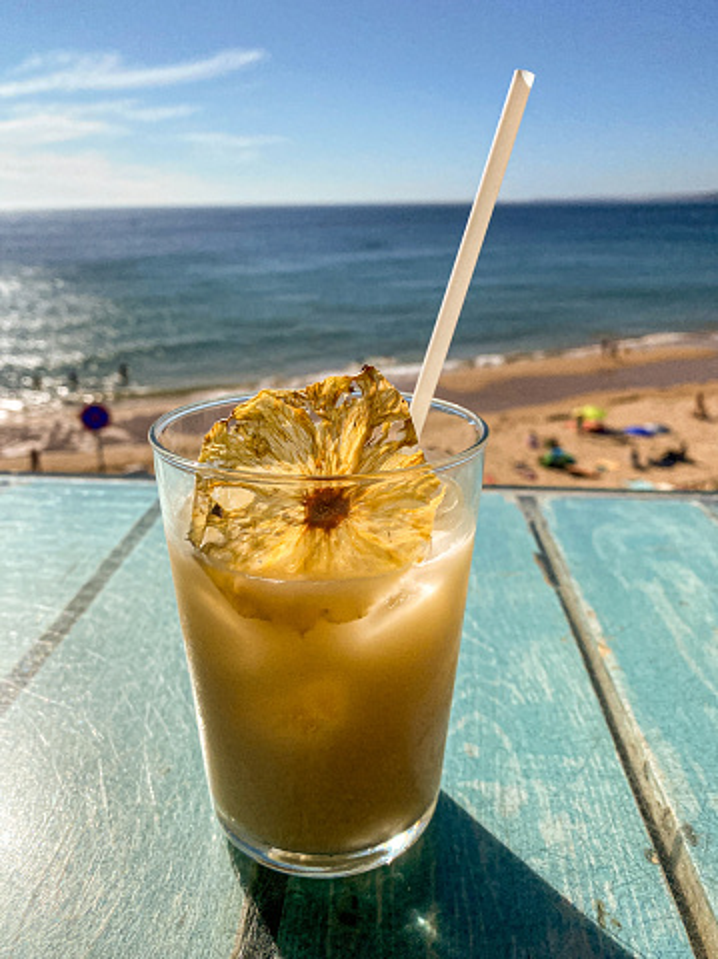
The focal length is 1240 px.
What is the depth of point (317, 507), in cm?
31.4
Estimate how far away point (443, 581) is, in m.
0.342
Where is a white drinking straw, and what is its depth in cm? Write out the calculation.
Location: (473, 243)
Opposite edges: (417, 431), (525, 71)
Apparent size = √((525 - 417)² + (431 - 71)²) = 376 px
True size ≈ 10.3 cm
Distance from the camera = focal length × true size / apparent size = 1240 × 10.3 / 376 = 34.0 cm
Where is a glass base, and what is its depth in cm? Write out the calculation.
Location: (329, 859)
Opposite edges: (241, 851), (415, 841)
Apparent size = √((415 - 241)² + (851 - 841)²) = 174 px
True size ≈ 5.0 cm
Distance from the camera = focal length × true size / apparent size = 1240 × 5.0 / 174 = 35.6 cm
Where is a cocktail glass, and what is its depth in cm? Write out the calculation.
Location: (323, 661)
Opposite edges: (247, 397), (327, 873)
Apparent size = √((327 - 247)² + (873 - 397)²) = 483 px
True size ≈ 13.4 cm
Distance from the camera = focal length × true size / apparent size = 1240 × 13.4 / 483 = 34.4 cm
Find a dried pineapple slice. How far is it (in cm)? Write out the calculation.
Location: (315, 503)
Opposite edges: (193, 511), (425, 461)
Apparent size = √((425 - 193)² + (511 - 461)²) = 237 px
True size ≈ 6.1 cm
Distance from the camera = focal length × true size / apparent size = 1240 × 6.1 / 237 = 31.9 cm
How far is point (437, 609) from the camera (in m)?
0.345
